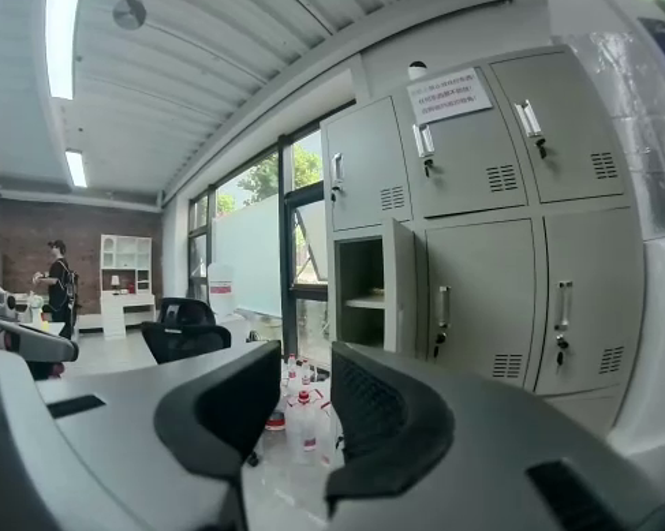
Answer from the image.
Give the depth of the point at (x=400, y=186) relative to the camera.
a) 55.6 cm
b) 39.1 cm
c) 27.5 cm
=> a) 55.6 cm
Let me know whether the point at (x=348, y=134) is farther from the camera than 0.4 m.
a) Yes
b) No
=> a) Yes
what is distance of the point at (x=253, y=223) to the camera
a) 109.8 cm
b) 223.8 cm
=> b) 223.8 cm
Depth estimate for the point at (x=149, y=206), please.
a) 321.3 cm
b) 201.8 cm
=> a) 321.3 cm
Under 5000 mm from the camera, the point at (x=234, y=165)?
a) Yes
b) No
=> a) Yes
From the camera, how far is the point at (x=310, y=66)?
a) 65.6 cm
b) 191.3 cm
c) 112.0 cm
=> c) 112.0 cm
